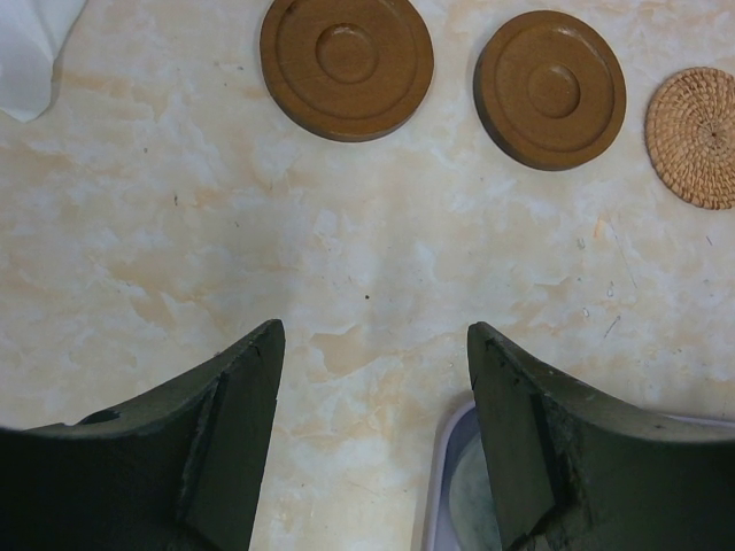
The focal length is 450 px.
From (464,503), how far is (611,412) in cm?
17.4

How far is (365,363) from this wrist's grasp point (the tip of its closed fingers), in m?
0.13

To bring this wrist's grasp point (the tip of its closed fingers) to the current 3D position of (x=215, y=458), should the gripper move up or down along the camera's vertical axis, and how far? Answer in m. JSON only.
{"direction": "down", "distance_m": 0.017}

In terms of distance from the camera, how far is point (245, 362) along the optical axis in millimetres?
109

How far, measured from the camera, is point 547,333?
29.8 cm

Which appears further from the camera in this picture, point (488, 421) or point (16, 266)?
point (16, 266)

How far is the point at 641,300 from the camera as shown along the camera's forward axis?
1.023ft

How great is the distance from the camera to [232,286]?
266 millimetres

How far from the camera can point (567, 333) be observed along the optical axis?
0.30 m

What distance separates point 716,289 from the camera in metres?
0.32

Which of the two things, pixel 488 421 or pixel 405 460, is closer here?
pixel 488 421

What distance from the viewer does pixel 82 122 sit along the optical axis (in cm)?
25.9

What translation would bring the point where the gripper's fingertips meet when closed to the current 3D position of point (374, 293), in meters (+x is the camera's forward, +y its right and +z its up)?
(0.131, 0.000, 0.008)

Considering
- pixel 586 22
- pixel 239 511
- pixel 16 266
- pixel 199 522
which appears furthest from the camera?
pixel 586 22

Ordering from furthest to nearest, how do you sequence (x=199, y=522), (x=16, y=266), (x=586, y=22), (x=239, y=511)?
(x=586, y=22)
(x=16, y=266)
(x=239, y=511)
(x=199, y=522)

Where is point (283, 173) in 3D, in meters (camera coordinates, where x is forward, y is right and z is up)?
(0.276, -0.056, 0.063)

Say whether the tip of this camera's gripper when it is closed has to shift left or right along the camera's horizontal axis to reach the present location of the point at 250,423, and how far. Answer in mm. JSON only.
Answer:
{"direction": "left", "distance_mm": 32}

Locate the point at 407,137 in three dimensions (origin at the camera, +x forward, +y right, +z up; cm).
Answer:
(29.2, 2.2, 9.1)

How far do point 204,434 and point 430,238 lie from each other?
8.78 inches

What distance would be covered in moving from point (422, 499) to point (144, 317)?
0.20m

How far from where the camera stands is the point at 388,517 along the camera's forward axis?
27.0cm

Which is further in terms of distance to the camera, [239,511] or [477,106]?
[477,106]

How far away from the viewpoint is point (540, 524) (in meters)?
0.08

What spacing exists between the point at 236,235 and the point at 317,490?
6.27 inches

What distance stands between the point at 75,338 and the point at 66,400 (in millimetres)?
34

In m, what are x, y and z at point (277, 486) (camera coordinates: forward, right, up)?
(0.261, -0.056, -0.123)

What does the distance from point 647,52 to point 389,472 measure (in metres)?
0.35
